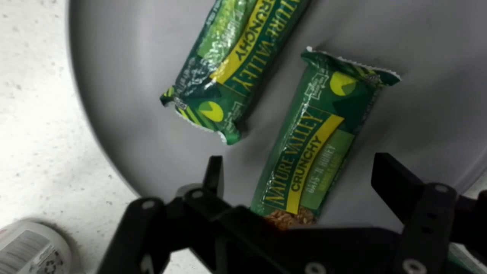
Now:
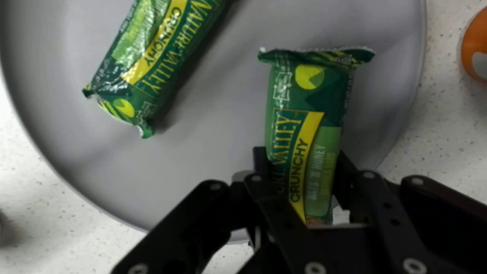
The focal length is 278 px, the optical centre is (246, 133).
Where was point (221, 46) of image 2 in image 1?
[307, 33]
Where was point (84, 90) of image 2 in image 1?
[162, 97]
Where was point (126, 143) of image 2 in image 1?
[204, 152]
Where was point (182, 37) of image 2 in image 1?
[275, 24]
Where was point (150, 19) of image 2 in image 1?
[240, 7]
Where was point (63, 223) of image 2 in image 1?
hidden
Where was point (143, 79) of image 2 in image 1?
[233, 76]
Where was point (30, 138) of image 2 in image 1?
[106, 155]
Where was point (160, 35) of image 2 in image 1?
[252, 24]
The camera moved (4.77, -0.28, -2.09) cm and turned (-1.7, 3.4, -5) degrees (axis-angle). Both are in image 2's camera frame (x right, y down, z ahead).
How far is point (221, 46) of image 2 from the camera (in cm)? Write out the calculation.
Same point in image 1: (307, 33)
Lens distortion: small
Corrected for the turn = (307, 33) rotated by (1.7, -3.4, 5) degrees = (299, 30)
Disparity in x = 299 - 221 = 78 px
Pixels from centre = 299 - 246 = 53 px
Depth = (focal length × move right - pixels from centre × move ahead) / disparity = (278 × 4.77 - 53 × (-2.09)) / 78 = (1326.06 - (-110.77)) / 78 = 1436.83 / 78 = 18.4 cm
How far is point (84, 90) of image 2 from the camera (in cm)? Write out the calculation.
Same point in image 1: (162, 97)
Lens distortion: small
Corrected for the turn = (162, 97) rotated by (1.7, -3.4, 5) degrees = (147, 80)
Disparity in x = 147 - 84 = 63 px
Pixels from centre = 147 - 246 = -99 px
Depth = (focal length × move right - pixels from centre × move ahead) / disparity = (278 × 4.77 - (-99) × (-2.09)) / 63 = (1326.06 - 206.91) / 63 = 1119.15 / 63 = 17.8 cm
